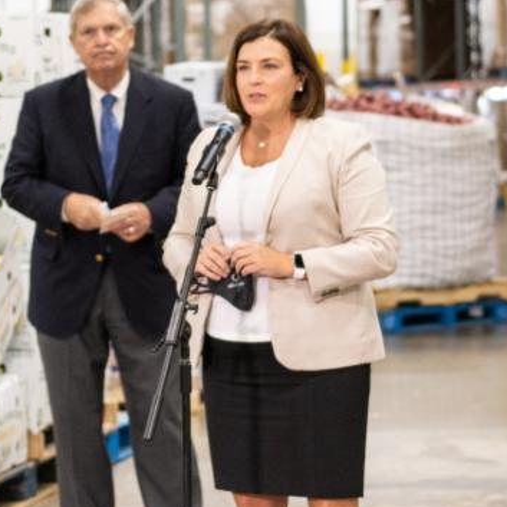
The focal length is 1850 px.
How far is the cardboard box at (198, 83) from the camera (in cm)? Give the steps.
Opposite edges: (162, 74), (223, 74)
Physical span across the view ≈ 31.1 cm
Apparent span = 223 - 162 = 61 px
Depth = focal length · physical span / apparent span = 1850 · 31.1 / 61 = 943.2 cm
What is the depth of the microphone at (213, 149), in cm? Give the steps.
Opposite edges: (227, 122), (199, 185)
Physical span across the view ≈ 14.4 cm
Apparent span = √((227 - 199)² + (185 - 122)²) = 69 px
Depth = focal length · physical span / apparent span = 1850 · 14.4 / 69 = 386.1 cm
